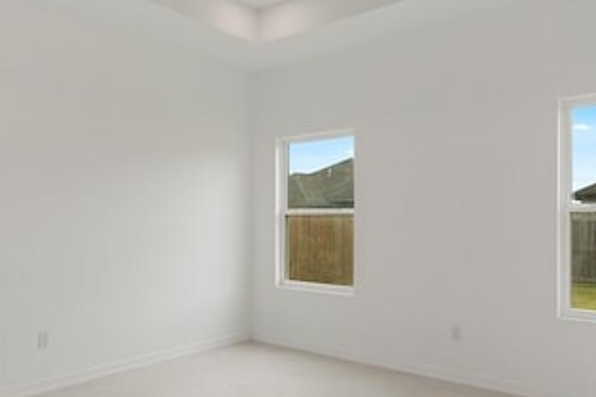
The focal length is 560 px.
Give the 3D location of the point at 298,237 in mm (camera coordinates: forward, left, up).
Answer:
(5589, 25, -389)

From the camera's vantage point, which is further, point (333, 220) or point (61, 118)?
point (333, 220)

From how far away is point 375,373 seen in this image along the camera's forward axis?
15.2ft

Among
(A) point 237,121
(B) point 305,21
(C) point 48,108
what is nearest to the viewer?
(C) point 48,108

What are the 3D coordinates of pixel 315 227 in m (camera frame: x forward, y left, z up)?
(5.46, -0.14, -0.29)

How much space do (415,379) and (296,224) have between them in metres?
1.85

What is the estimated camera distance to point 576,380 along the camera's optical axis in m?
4.01

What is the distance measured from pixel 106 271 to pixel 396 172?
252 cm

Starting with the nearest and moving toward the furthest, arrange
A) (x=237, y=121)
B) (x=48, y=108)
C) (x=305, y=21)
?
(x=48, y=108) → (x=305, y=21) → (x=237, y=121)

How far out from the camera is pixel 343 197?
17.4 feet

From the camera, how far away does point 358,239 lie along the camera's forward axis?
199 inches

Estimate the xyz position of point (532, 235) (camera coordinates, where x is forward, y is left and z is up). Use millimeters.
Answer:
(4237, -1636, -271)

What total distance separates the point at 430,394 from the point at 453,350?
1.67ft

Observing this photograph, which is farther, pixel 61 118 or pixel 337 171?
pixel 337 171

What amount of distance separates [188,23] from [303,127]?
5.05 ft

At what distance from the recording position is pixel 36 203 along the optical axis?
387 cm

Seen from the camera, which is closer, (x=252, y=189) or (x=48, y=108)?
(x=48, y=108)

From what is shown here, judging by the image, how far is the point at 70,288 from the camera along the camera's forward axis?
407 centimetres

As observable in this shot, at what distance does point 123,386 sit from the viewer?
4.03 m

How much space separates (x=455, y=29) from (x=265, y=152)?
206cm

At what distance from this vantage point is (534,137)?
426 centimetres

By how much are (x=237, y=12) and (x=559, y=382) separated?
12.1ft

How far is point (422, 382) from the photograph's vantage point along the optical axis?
442cm
